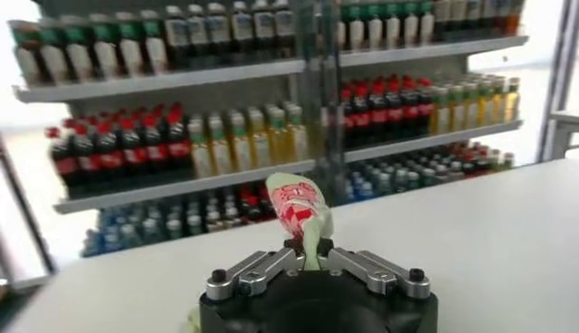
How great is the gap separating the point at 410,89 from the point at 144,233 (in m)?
1.152

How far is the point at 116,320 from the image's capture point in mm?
387

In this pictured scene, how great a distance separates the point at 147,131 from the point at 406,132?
979mm

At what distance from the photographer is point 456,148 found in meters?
1.412

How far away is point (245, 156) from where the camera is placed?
1077 millimetres

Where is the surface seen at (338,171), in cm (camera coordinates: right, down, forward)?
(17.2, 0.1, 104.3)

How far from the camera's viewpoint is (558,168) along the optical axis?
68.3 centimetres

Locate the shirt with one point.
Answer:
[303,210]

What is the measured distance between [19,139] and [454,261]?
1841 millimetres

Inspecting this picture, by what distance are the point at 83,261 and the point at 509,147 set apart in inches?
97.05

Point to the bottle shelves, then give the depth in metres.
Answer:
[225,118], 1.104 metres

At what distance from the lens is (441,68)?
5.076 feet

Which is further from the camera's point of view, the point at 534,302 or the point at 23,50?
the point at 23,50

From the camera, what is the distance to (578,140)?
7.582ft

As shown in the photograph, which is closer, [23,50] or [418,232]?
[418,232]

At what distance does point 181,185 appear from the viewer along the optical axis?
1.030m

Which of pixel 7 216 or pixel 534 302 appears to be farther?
pixel 7 216

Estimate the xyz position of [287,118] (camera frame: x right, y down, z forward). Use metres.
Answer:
(-0.008, -0.200, 1.125)

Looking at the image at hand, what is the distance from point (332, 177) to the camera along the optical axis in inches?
41.22
